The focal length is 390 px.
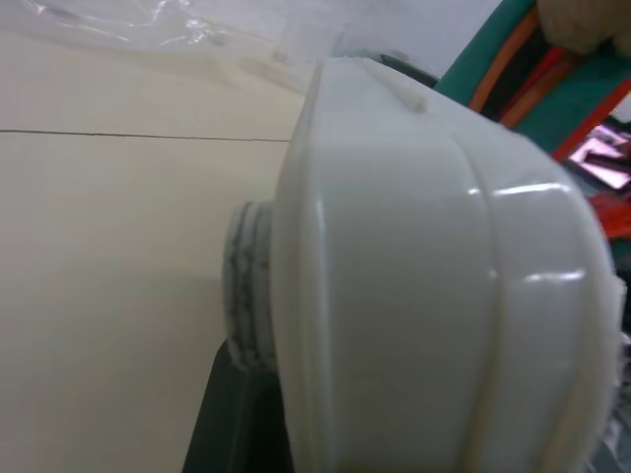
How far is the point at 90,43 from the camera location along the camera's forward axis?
33.8cm

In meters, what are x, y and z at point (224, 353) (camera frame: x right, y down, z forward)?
(-0.015, 0.019, 0.064)

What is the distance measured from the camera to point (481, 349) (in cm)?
5.4

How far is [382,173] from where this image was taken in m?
0.063

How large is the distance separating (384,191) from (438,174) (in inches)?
0.40

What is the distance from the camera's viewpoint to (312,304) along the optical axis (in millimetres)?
52

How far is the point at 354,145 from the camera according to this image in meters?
0.067

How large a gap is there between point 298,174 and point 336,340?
27 mm

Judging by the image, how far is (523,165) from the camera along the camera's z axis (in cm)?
6.7

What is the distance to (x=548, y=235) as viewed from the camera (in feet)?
0.196

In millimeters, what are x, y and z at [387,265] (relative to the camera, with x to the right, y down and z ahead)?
(10, 4, 56)

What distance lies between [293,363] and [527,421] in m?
0.034

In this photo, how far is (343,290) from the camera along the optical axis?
0.179ft

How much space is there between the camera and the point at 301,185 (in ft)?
0.197

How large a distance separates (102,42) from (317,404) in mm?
407

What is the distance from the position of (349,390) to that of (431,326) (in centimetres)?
1.4

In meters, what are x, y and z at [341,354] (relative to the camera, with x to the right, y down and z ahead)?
(0.004, 0.016, 0.052)
